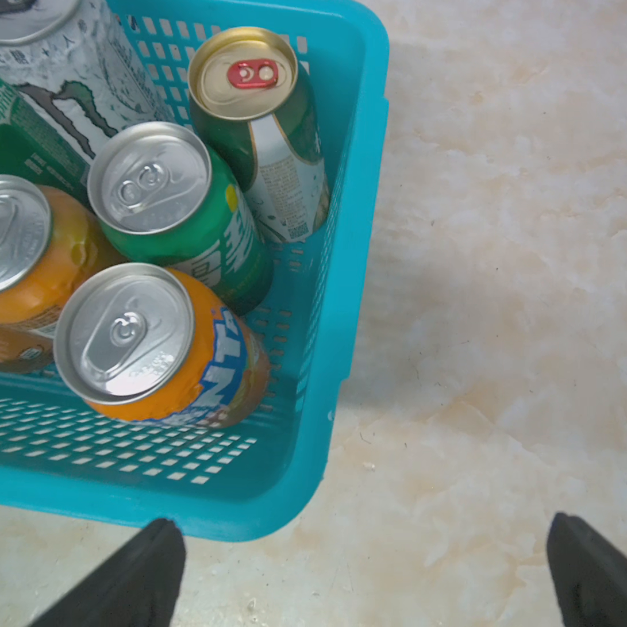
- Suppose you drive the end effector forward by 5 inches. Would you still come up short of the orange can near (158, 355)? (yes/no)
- No.
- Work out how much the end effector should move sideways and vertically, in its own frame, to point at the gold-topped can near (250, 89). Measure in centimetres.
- 5.8 centimetres left, 9.0 centimetres up.
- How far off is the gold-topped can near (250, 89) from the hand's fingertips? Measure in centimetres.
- 18.0 centimetres.
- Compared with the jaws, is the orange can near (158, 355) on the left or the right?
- Left.
